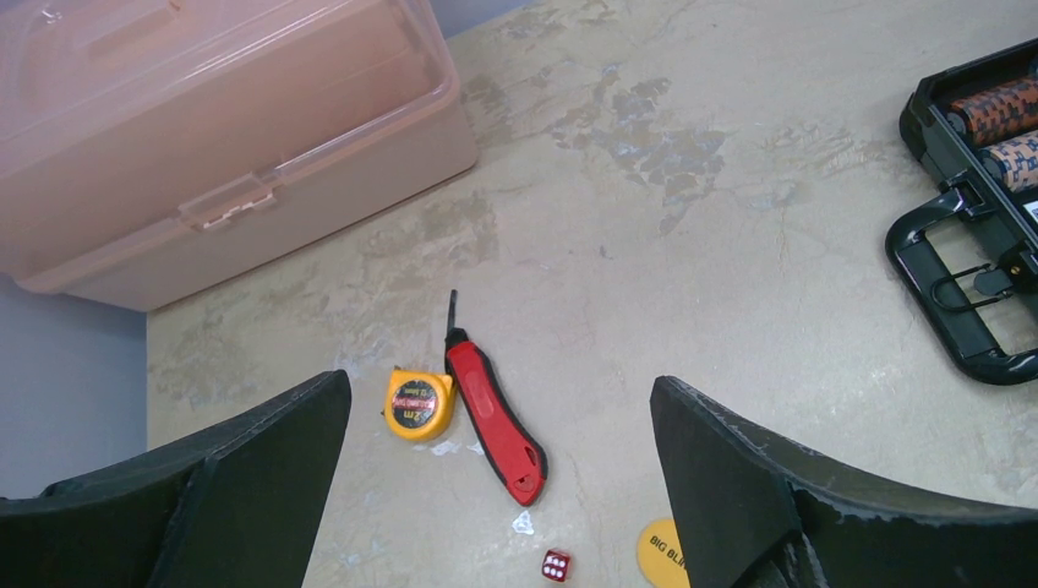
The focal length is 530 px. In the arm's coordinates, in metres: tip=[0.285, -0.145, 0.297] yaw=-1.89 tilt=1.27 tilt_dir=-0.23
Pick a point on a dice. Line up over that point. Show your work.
Dice: pixel (556, 560)
Spot straight below the gripper: (605, 476)
Gap right in the image ≈ -0.038 m
Gap up in the image ≈ -0.058 m
Image right, in the arm's axes = (cos(yaw), sin(yaw)) = (cos(-1.89), sin(-1.89)) = (-0.314, -0.949)
Image up, in the arm's axes = (-sin(yaw), cos(yaw)) = (0.949, -0.314)
Move = gap right * image right + gap up * image up = -0.038 * (-0.314, -0.949) + (-0.058) * (0.949, -0.314) = (-0.043, 0.054) m
Target = tip + move = (0.285, -0.145) + (-0.043, 0.054) = (0.242, -0.091) m
Distance to move = sqrt((-0.043)^2 + 0.054^2) = 0.069 m
Lined up before moving (within 0.02 m)? 0.069 >= 0.02, so no
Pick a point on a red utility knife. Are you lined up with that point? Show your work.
Red utility knife: pixel (513, 452)
Spot straight below the gripper: (605, 476)
Gap right in the image ≈ -0.068 m
Gap up in the image ≈ 0.017 m
Image right, in the arm's axes = (cos(yaw), sin(yaw)) = (cos(-1.89), sin(-1.89)) = (-0.314, -0.949)
Image up, in the arm's axes = (-sin(yaw), cos(yaw)) = (0.949, -0.314)
Move = gap right * image right + gap up * image up = -0.068 * (-0.314, -0.949) + 0.017 * (0.949, -0.314) = (0.037, 0.059) m
Target = tip + move = (0.285, -0.145) + (0.037, 0.059) = (0.322, -0.086) m
Distance to move = sqrt(0.037^2 + 0.059^2) = 0.070 m
Lined up (within 0.02 m)? 0.070 >= 0.02, so no
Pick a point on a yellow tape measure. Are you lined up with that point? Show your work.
Yellow tape measure: pixel (420, 395)
Spot straight below the gripper: (605, 476)
Gap right in the image ≈ -0.148 m
Gap up in the image ≈ 0.065 m
Image right, in the arm's axes = (cos(yaw), sin(yaw)) = (cos(-1.89), sin(-1.89)) = (-0.314, -0.949)
Image up, in the arm's axes = (-sin(yaw), cos(yaw)) = (0.949, -0.314)
Move = gap right * image right + gap up * image up = -0.148 * (-0.314, -0.949) + 0.065 * (0.949, -0.314) = (0.108, 0.120) m
Target = tip + move = (0.285, -0.145) + (0.108, 0.120) = (0.393, -0.025) m
Distance to move = sqrt(0.108^2 + 0.120^2) = 0.161 m
Lined up (within 0.02 m)? 0.161 >= 0.02, so no
